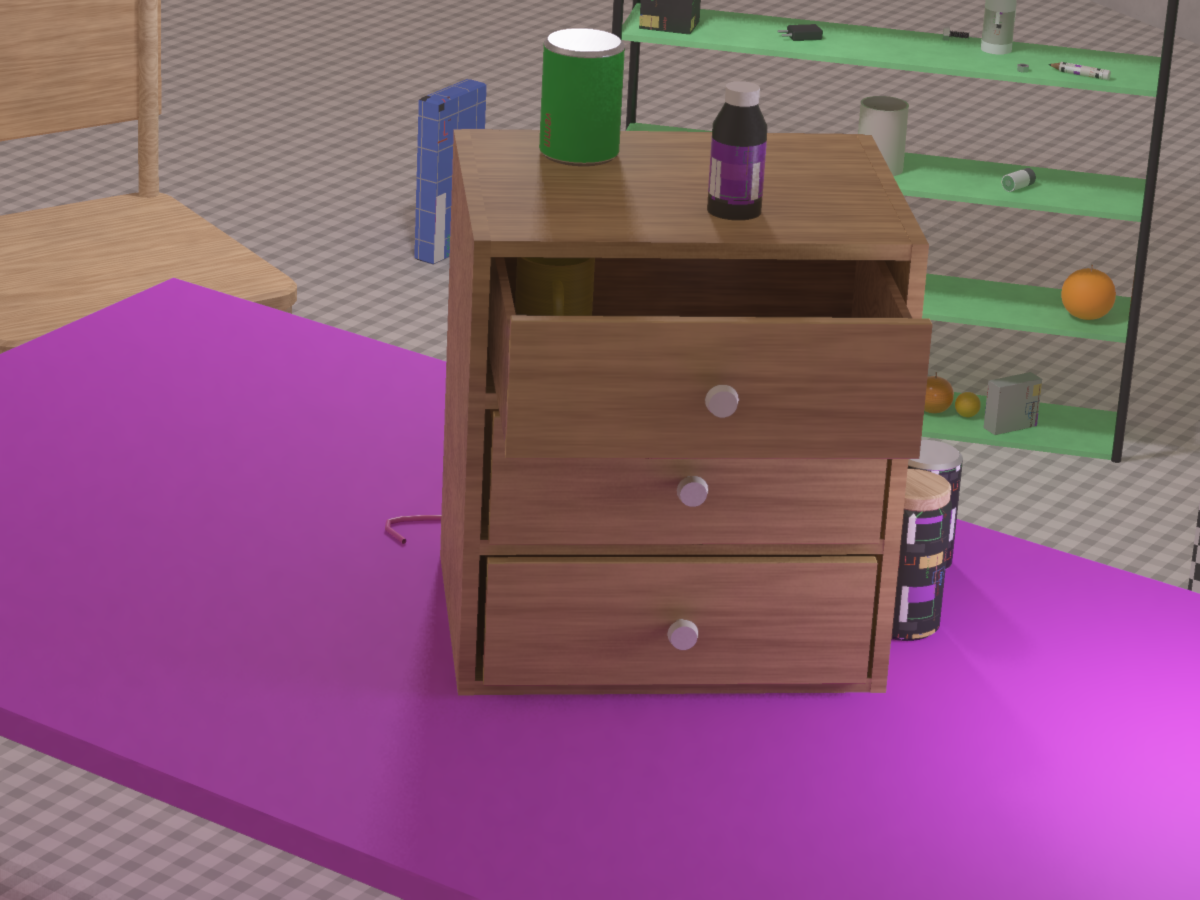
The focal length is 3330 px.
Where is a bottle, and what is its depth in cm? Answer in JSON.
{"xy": [738, 155], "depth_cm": 290.9}
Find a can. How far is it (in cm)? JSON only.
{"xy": [581, 97], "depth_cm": 301.1}
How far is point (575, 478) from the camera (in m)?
2.950
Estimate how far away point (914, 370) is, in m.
2.798
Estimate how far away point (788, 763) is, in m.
2.959
